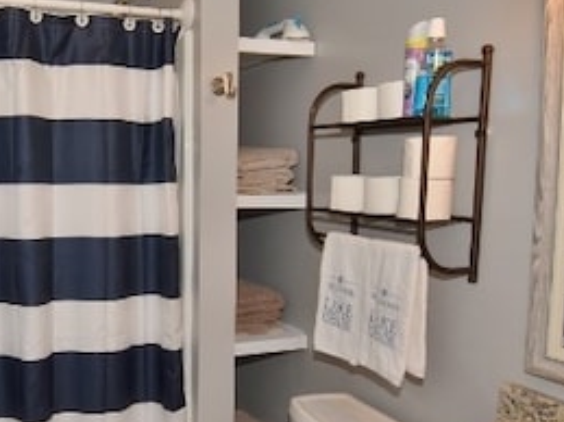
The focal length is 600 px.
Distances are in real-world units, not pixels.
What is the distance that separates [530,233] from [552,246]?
6 centimetres

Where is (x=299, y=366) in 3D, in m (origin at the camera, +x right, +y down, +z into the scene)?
(0.04, 0.57, 2.26)

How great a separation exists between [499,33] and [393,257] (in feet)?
1.93

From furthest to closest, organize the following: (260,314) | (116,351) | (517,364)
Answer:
(260,314) > (116,351) > (517,364)

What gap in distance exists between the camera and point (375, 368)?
1.76 m

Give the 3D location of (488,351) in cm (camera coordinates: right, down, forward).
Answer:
(47, 35, 162)

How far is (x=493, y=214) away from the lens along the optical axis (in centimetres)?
161

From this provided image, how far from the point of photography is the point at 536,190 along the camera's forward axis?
1506 mm

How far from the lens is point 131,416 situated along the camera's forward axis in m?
1.89

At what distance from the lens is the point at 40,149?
1.71 m

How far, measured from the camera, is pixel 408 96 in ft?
5.55

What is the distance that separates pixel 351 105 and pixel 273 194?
0.43m

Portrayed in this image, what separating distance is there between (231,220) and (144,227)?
28cm

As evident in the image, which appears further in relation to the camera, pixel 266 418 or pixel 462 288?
pixel 266 418

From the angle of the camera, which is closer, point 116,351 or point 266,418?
point 116,351

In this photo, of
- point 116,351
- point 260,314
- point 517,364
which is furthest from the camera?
point 260,314

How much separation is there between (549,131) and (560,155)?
2.2 inches

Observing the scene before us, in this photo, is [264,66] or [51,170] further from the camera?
[264,66]

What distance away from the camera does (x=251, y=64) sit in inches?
96.8

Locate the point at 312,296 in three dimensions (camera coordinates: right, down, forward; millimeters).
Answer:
(82, 304, 2178)

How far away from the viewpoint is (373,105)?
5.88 feet

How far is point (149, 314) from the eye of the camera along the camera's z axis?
190 centimetres

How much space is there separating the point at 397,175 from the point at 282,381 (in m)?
0.97
